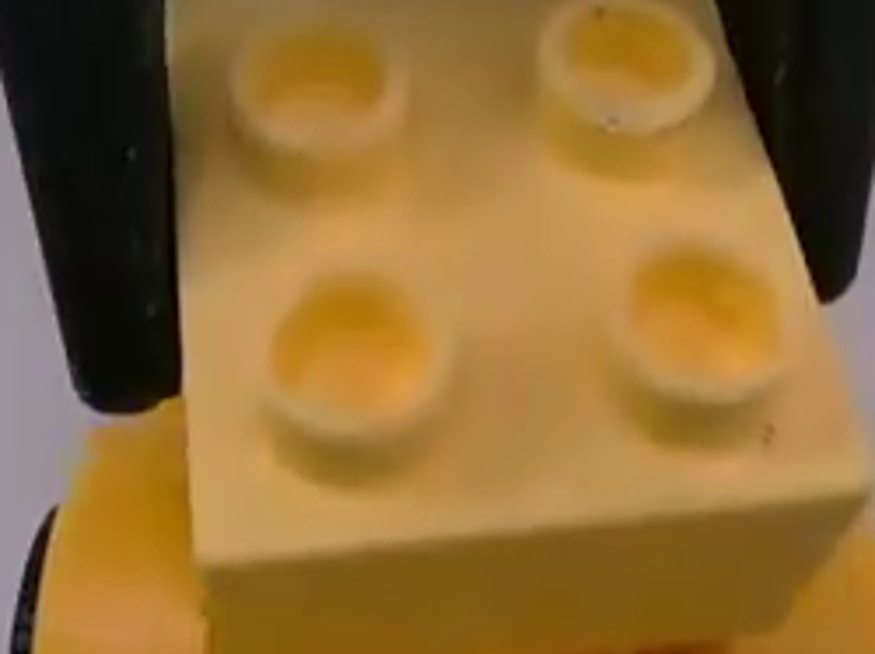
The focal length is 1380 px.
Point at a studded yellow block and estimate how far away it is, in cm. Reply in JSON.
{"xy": [516, 396], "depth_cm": 6.7}
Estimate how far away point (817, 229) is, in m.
0.077
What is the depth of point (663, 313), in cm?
7.0
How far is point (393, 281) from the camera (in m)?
0.067
